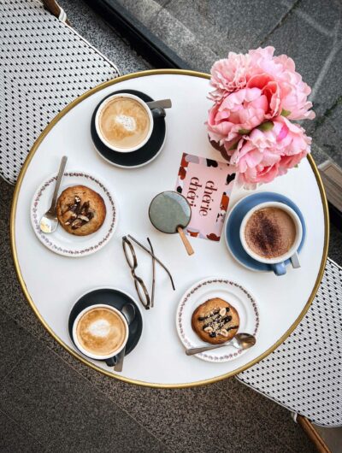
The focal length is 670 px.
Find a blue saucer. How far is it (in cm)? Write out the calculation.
Pixel: (238, 220)
Opposite edges: (235, 258), (276, 193)
Span in the image = √((276 − 235)² + (258 − 193)²) = 77 px
Physical span ≈ 14.3 cm
Distance = focal length × physical span ÷ span in the image = 670 × 14.3 ÷ 77 = 124.4 cm
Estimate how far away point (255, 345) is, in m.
1.302
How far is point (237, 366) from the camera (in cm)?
130.1
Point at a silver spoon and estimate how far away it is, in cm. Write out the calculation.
Pixel: (52, 213)
Opposite edges: (46, 232), (65, 155)
Span in the image = √((65 − 46)² + (232 − 155)²) = 79 px
Physical span ≈ 14.6 cm
Distance = focal length × physical span ÷ span in the image = 670 × 14.6 ÷ 79 = 123.8 cm
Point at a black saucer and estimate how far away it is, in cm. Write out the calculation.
Pixel: (139, 153)
Opposite edges: (97, 150), (165, 128)
Span in the image = √((165 − 97)² + (150 − 128)²) = 71 px
Physical span ≈ 13.1 cm
Distance = focal length × physical span ÷ span in the image = 670 × 13.1 ÷ 71 = 123.6 cm
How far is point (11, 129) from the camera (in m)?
1.339
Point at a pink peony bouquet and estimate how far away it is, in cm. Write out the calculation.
Pixel: (258, 114)
Opposite edges: (251, 50), (265, 182)
Span in the image = √((265 − 251)² + (182 − 50)²) = 133 px
Physical span ≈ 21.3 cm
Distance = focal length × physical span ÷ span in the image = 670 × 21.3 ÷ 133 = 107.3 cm
